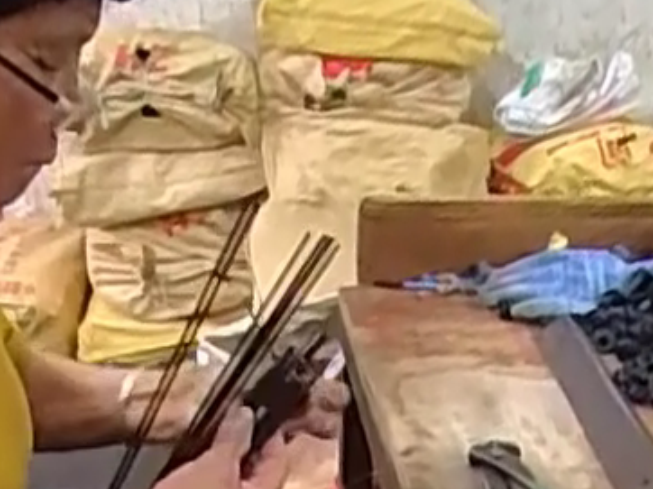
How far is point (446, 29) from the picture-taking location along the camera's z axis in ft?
7.235

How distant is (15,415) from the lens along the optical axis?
840mm

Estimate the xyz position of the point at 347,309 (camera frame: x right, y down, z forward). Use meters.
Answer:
(0.019, 0.059, 1.114)

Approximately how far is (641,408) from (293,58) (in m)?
1.512

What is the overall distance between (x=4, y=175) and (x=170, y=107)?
160.9 centimetres

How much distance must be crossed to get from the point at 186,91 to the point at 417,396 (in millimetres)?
1456

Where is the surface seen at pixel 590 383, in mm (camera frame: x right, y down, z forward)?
(204, 107, 943)

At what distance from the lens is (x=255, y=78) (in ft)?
7.150

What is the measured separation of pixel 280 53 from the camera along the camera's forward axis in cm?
240.0

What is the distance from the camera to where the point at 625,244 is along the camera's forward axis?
1.140m

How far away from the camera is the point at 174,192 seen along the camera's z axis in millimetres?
2298

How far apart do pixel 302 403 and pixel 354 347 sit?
200mm

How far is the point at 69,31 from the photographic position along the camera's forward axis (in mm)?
699

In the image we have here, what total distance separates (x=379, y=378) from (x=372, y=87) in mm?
1367

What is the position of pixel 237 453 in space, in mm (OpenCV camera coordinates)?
(-59, 139, 803)

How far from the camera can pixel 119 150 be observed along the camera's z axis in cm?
231.3

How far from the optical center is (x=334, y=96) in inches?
91.56

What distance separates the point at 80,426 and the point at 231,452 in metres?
0.225
